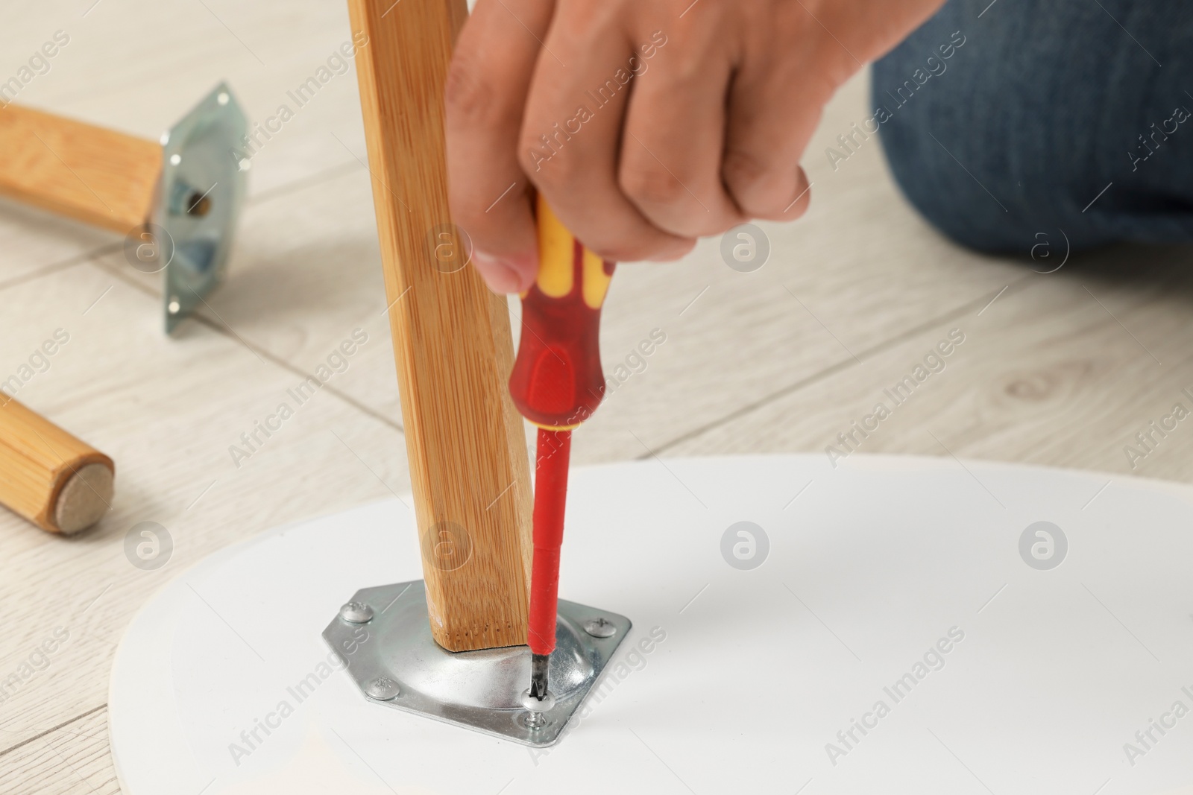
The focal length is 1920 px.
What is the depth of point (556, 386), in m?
0.497
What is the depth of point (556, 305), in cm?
48.4
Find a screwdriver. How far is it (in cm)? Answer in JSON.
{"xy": [556, 413], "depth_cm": 50.1}
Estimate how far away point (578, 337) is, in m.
0.490
